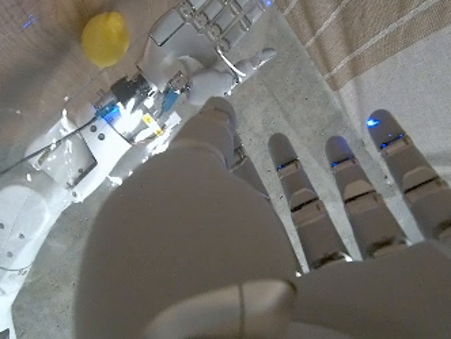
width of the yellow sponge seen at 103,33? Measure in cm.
6.2 centimetres
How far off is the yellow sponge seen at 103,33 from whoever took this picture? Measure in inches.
15.6 inches
